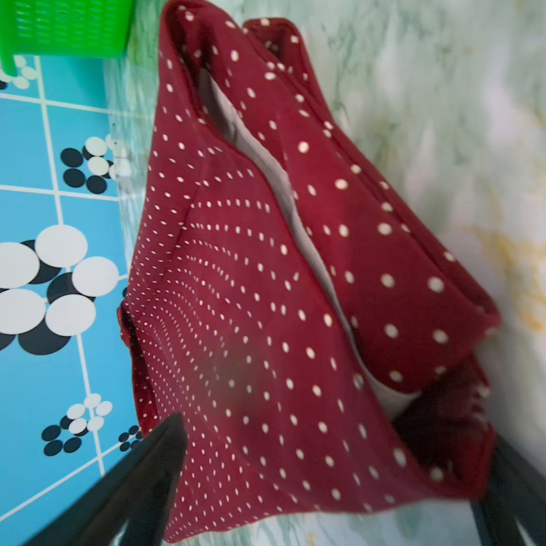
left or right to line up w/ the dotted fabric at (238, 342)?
left
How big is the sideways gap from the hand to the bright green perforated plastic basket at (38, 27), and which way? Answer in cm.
24.7 left
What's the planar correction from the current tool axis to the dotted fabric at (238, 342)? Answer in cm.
4.1 left, 2.6 down
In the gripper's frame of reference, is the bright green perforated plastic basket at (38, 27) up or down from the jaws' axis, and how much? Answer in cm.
13.7 up
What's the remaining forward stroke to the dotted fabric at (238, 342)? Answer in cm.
6.8
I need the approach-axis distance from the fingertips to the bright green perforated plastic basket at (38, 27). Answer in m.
0.268
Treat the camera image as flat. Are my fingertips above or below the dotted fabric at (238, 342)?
below
